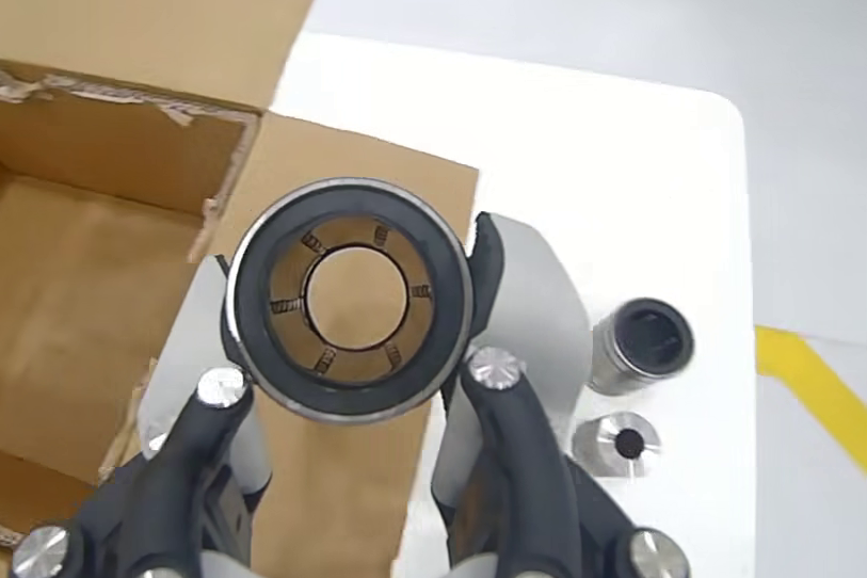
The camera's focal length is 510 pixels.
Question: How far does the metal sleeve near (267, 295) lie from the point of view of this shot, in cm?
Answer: 10.2 centimetres or so.

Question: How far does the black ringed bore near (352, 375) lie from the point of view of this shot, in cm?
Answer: 10.0 centimetres or so.

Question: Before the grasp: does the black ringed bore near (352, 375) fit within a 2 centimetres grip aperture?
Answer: No

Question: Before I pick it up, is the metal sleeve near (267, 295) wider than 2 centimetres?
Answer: Yes

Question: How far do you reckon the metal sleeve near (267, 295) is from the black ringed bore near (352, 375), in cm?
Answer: About 2.3 centimetres.

